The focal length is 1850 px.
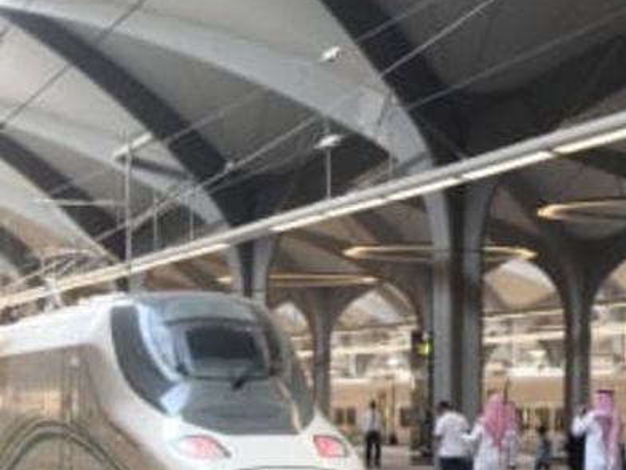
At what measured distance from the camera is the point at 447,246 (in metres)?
32.7

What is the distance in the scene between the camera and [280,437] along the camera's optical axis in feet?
64.9

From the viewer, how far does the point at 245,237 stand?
3142 centimetres

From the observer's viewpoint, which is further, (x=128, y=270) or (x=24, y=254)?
(x=24, y=254)

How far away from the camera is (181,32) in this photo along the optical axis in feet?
119

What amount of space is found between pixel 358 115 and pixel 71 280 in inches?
357

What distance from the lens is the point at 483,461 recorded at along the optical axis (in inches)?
899

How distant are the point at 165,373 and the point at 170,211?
95.5ft

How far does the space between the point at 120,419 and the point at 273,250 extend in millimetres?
22190

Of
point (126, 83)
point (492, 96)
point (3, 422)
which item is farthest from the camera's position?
point (126, 83)

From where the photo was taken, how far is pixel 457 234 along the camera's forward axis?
3267 cm

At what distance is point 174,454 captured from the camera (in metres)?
19.2

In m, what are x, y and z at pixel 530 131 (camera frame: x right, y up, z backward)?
(3.77, 1.79, -31.83)

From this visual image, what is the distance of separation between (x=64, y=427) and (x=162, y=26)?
15.0m

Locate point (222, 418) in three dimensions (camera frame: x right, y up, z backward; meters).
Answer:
(-0.94, -1.93, -19.74)

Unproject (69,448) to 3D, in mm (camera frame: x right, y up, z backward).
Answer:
(-2915, -2573, -22790)

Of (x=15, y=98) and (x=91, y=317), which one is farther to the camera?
(x=15, y=98)

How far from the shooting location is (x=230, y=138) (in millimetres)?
41512

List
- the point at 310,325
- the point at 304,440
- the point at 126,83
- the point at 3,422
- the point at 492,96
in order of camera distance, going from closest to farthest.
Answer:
1. the point at 304,440
2. the point at 3,422
3. the point at 492,96
4. the point at 126,83
5. the point at 310,325

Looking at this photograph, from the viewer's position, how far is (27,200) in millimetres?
57766

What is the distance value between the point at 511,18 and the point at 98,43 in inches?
506

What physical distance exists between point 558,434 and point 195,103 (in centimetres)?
1861

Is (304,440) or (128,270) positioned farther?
(128,270)
